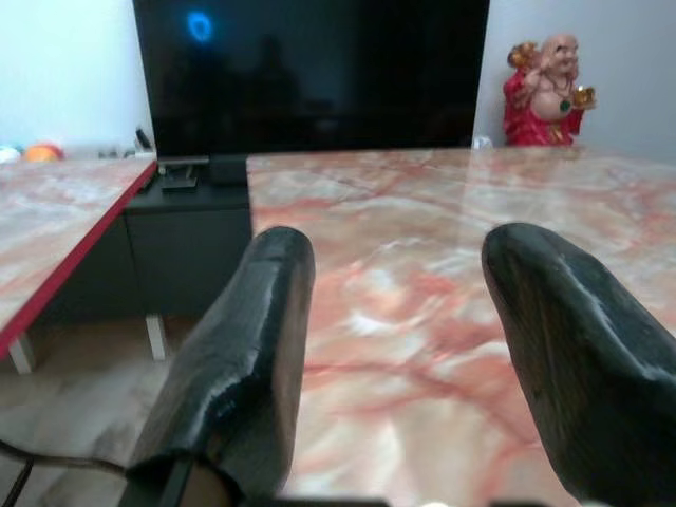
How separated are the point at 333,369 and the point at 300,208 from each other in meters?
0.333

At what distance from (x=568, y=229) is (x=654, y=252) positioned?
8.8 cm

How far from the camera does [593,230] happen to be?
507 mm

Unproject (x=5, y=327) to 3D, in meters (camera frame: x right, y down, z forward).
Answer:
(-0.251, 0.058, 0.318)

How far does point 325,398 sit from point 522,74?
1.467 m

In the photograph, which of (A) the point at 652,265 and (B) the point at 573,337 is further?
(A) the point at 652,265

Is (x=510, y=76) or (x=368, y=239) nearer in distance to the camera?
(x=368, y=239)

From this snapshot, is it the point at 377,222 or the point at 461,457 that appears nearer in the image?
the point at 461,457

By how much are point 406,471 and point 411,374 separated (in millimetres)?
72

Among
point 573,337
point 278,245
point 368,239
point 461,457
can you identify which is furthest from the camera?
point 368,239

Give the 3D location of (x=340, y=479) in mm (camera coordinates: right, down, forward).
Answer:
(1, 109, 204)

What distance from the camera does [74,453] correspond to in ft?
3.351

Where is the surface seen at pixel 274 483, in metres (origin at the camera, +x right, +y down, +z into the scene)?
(-0.011, 0.039, 0.071)

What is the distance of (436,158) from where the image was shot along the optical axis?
2.888ft

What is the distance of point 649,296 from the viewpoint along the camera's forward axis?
1.200 ft

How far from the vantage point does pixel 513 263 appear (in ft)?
0.281

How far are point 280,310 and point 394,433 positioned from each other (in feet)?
0.621

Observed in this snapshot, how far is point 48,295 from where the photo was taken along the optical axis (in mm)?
379

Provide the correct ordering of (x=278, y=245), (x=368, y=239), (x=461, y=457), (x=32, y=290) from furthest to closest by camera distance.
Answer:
(x=368, y=239) → (x=32, y=290) → (x=461, y=457) → (x=278, y=245)

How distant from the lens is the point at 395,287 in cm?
37.5

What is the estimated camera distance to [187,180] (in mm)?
1205

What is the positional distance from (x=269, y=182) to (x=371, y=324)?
440mm

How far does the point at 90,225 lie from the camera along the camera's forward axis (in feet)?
1.622
